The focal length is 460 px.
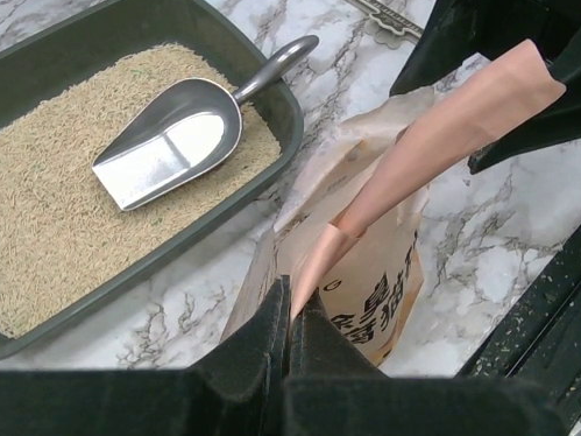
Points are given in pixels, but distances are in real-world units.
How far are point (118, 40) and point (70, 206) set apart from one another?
18.6 centimetres

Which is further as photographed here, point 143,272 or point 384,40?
point 384,40

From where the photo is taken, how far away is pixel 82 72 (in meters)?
0.492

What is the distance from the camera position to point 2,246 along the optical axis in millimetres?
424

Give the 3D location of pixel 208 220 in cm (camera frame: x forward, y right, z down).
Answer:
(37.1, -6.5, 0.3)

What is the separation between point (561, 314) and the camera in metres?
0.399

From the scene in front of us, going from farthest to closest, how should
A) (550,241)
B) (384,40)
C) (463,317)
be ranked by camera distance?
(384,40)
(550,241)
(463,317)

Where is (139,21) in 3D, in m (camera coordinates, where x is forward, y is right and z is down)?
(0.490, -0.158, -0.205)

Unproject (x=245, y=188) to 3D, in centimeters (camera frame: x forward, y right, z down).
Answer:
(38.1, -3.7, -2.4)

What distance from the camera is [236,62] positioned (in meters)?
0.470

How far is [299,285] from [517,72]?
7.4 centimetres

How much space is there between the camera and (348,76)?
50.3 cm

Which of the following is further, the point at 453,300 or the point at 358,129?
the point at 453,300

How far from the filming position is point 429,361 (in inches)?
15.14

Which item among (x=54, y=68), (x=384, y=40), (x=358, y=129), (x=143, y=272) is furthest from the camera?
(x=384, y=40)

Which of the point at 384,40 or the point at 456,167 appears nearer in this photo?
the point at 456,167

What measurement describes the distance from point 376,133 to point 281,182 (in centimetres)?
19.9

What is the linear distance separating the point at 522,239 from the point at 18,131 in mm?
511

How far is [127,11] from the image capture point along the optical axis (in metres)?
0.476

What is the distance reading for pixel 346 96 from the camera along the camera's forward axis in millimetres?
493

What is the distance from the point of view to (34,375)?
35mm

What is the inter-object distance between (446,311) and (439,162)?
0.323 m

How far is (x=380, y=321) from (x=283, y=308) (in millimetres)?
115
